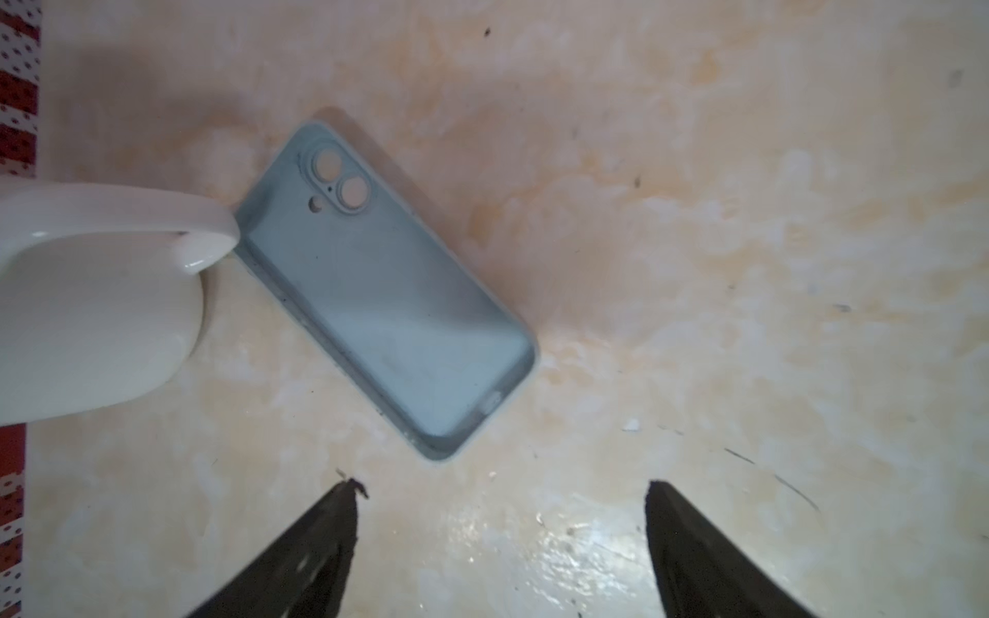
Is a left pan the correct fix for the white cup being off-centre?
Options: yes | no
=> yes
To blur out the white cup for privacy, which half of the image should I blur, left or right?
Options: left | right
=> left
